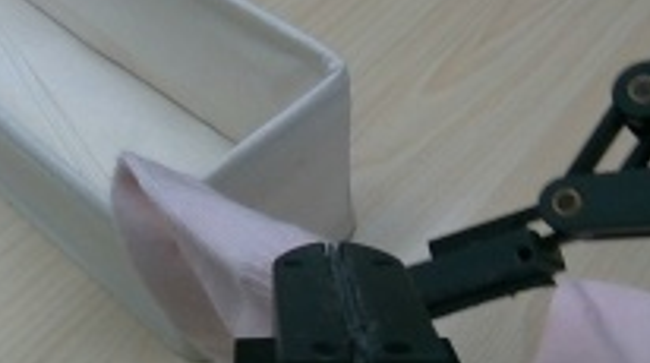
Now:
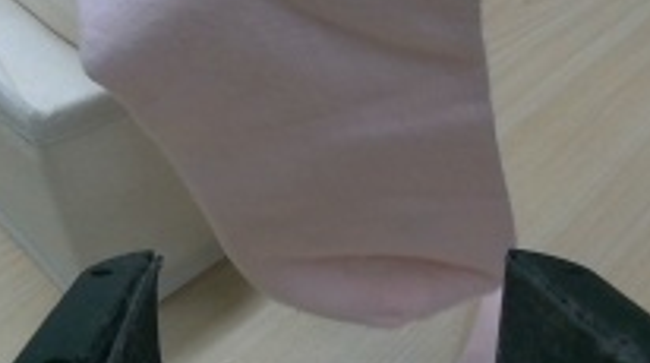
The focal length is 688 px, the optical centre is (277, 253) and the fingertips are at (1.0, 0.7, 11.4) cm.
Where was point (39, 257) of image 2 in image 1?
[123, 297]
